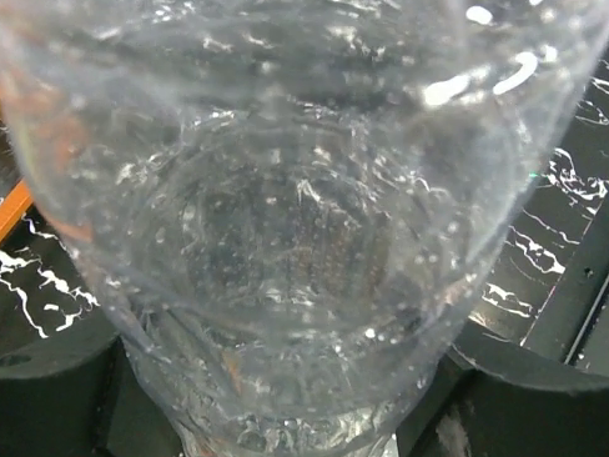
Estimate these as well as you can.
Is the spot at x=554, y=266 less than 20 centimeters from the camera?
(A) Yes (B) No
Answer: B
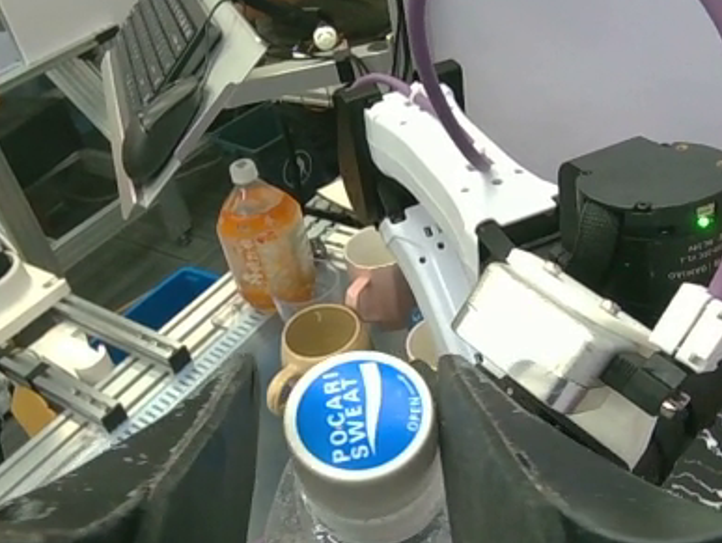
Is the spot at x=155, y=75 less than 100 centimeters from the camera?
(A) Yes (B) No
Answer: A
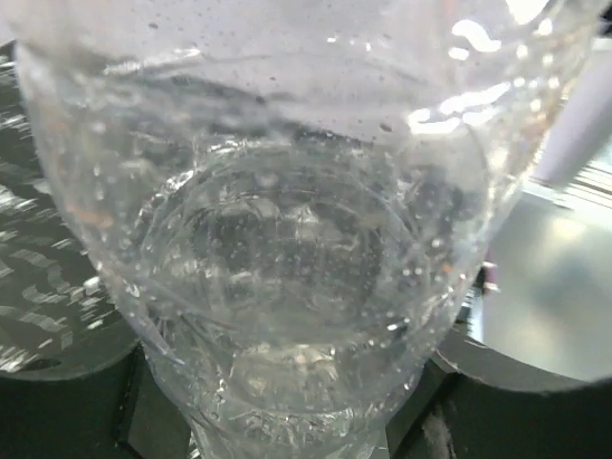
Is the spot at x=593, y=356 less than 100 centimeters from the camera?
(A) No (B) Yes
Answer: B
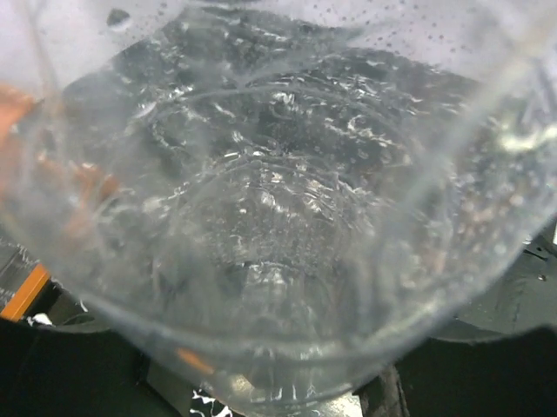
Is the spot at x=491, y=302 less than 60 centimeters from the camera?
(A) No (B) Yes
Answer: B
